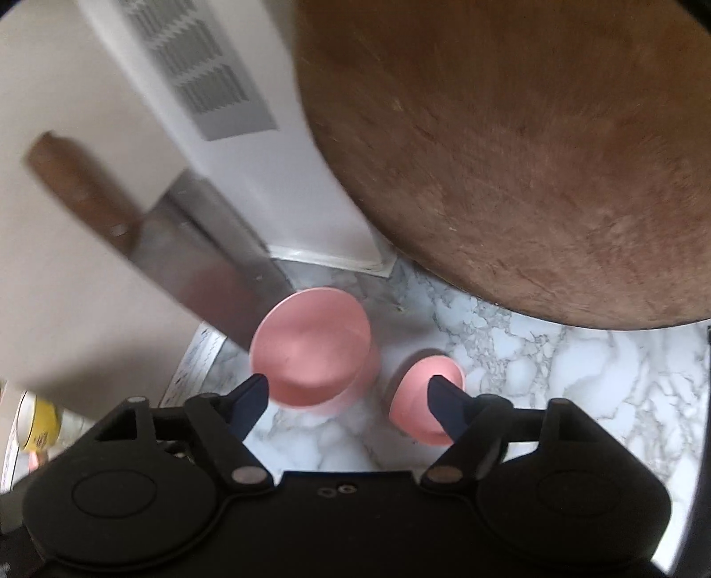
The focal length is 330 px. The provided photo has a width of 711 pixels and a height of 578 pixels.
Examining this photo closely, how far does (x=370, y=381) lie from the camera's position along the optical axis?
27.4 centimetres

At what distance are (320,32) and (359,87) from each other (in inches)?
1.25

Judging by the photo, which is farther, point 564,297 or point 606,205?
point 564,297

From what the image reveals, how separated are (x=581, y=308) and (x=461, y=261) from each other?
116 millimetres

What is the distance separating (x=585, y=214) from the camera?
142mm

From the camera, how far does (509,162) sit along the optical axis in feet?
0.443

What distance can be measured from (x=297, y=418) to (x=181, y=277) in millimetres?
166

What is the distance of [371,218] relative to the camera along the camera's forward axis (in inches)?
8.24

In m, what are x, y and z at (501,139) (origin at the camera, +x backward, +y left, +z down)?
(-0.126, -0.070, -0.074)

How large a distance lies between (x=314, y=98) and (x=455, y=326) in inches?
9.07

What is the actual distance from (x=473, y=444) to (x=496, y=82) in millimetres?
129

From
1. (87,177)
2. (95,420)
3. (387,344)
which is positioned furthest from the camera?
(387,344)

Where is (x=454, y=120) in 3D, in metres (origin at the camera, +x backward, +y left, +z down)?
(-0.125, -0.047, -0.080)

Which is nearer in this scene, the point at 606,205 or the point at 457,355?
the point at 606,205

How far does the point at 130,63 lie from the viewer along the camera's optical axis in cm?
15.8

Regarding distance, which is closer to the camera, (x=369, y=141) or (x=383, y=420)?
(x=369, y=141)

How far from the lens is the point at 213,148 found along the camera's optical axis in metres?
0.229

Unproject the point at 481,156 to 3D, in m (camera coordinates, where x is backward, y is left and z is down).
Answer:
(-0.139, -0.064, -0.069)

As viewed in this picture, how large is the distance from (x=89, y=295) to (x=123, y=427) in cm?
18.0

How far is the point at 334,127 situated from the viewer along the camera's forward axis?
149 mm

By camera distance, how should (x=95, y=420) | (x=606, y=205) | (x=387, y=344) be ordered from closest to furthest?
(x=606, y=205) → (x=95, y=420) → (x=387, y=344)

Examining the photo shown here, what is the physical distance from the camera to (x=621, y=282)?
0.175 meters

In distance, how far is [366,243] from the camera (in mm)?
269
